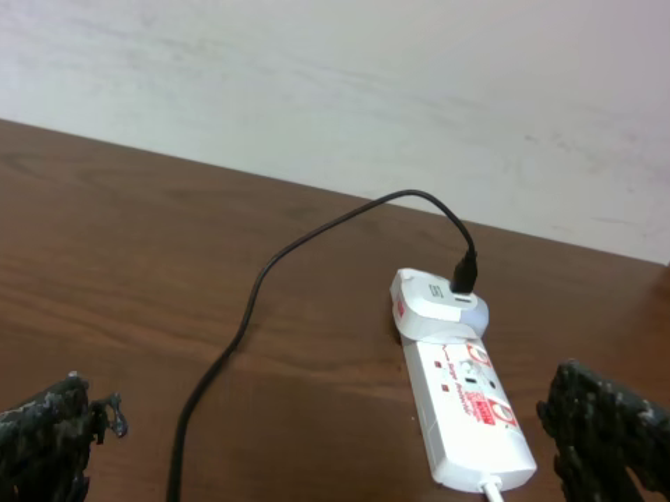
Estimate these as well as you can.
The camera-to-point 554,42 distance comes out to 53.9 centimetres.
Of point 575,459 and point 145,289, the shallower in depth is point 575,459.
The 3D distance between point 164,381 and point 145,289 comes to 9.8 centimetres.
